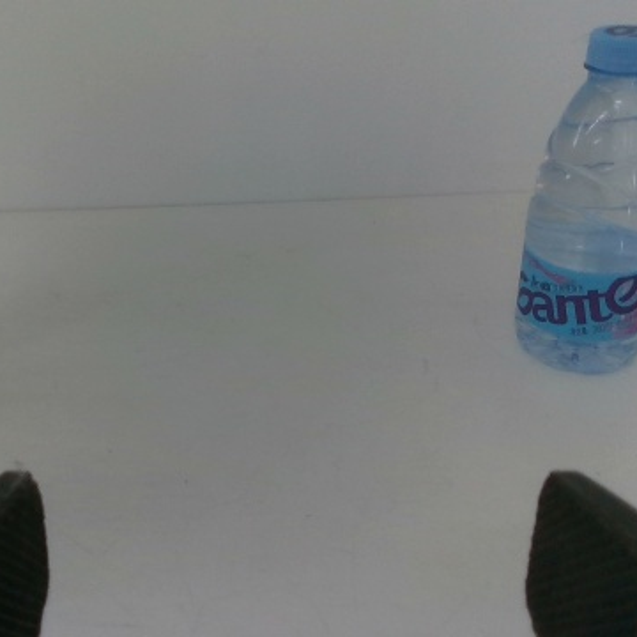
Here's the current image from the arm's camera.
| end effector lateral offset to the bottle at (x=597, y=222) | right 15.3 cm |
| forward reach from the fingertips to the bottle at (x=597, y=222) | 26.1 cm |
